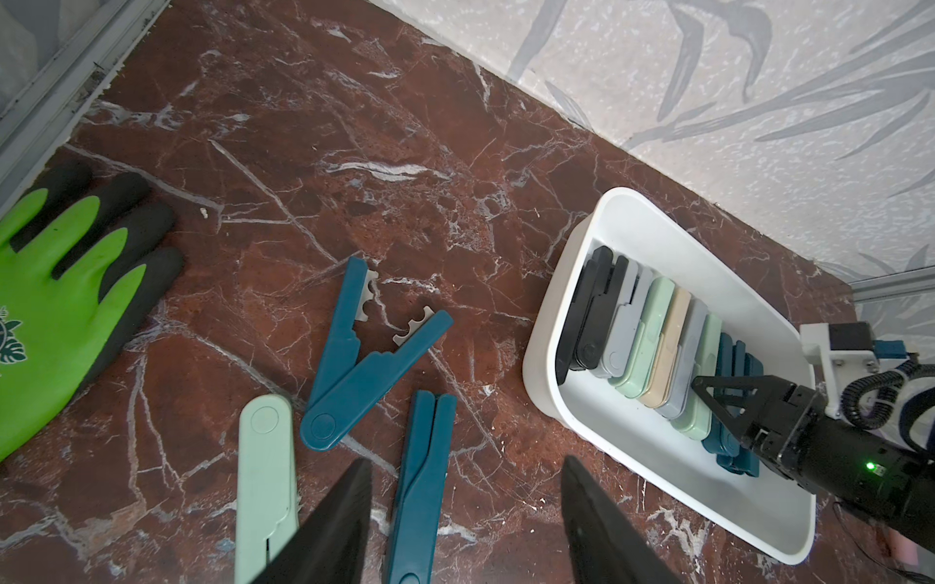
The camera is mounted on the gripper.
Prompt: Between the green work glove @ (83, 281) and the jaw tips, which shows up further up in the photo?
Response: The green work glove @ (83, 281) is further up in the photo.

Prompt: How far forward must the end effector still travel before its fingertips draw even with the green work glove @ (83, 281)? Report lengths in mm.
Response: Still 128 millimetres.

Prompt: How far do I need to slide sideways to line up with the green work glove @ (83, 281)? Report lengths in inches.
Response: It comes to 9.7 inches to the left.

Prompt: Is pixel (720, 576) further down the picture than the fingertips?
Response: Yes.

